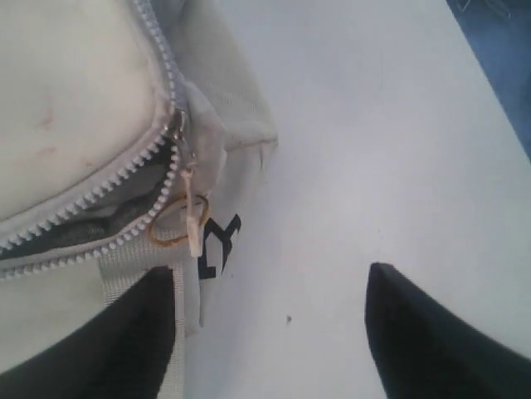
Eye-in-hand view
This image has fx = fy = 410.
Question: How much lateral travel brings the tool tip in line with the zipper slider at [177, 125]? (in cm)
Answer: Left 3.4 cm

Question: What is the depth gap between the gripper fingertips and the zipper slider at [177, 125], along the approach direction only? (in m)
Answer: 0.051 m

